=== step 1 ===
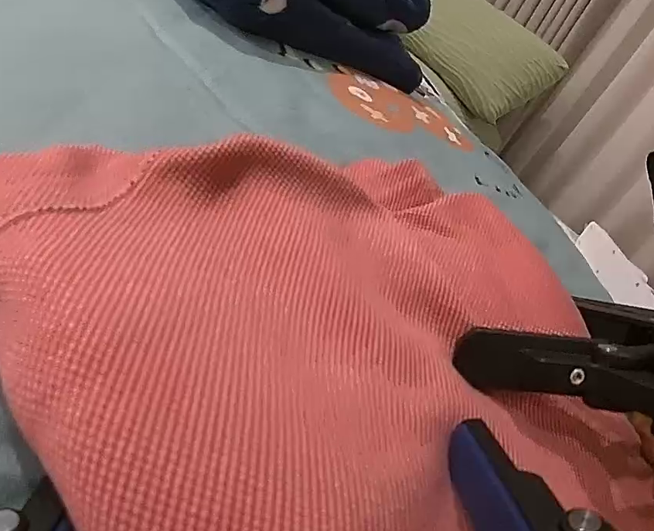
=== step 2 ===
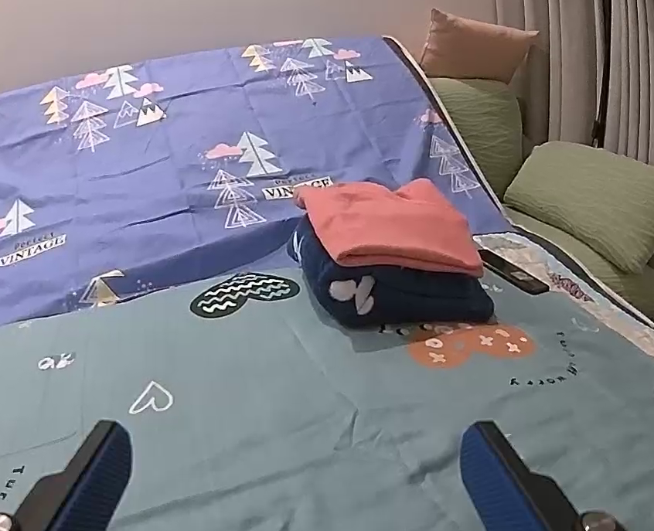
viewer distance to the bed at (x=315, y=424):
37.3 centimeters.
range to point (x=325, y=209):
58.4 centimeters.
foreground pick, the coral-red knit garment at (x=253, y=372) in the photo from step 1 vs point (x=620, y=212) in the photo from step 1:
The coral-red knit garment at (x=253, y=372) in the photo from step 1.
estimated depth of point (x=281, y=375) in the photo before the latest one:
9.4 centimeters.
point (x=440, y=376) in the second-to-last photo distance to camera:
12.4 centimeters.
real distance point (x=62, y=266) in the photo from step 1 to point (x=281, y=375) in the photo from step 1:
5.0 centimeters.
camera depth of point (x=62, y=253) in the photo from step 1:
8.8 centimeters.
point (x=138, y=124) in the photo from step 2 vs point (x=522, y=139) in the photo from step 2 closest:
Point (x=138, y=124) in the photo from step 2.
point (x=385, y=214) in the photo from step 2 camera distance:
57.3 centimeters.
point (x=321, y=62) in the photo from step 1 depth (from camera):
32.2 centimeters.
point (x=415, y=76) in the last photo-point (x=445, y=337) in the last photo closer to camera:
Point (x=445, y=337) in the last photo.
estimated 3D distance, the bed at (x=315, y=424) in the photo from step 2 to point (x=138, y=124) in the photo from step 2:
98.7 centimeters.
